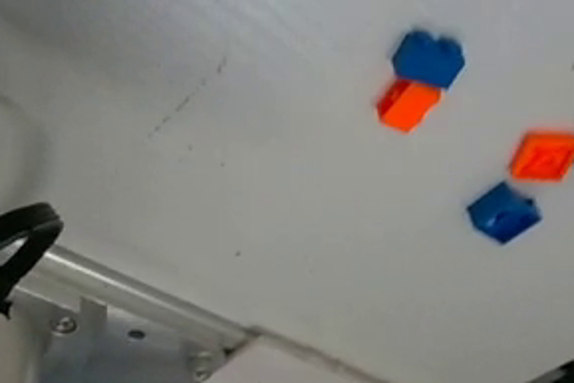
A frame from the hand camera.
Q: Scanning upward from the bottom edge of the image, which of the orange brick seen at (408, 102) or the small blue lego seen at (501, 211) do you hit last? Return JSON.
A: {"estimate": "the orange brick"}
Q: If x runs from the photo's left edge rightward, is the orange brick seen at (408, 102)'s x minus the small blue lego seen at (501, 211)'s x negative? Return JSON.
A: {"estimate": "yes"}
Q: To give the orange brick seen at (408, 102) more sideways clearance from the small blue lego seen at (501, 211), which way should the orange brick seen at (408, 102) be slid in the image, left or right? Return JSON.
A: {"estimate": "left"}
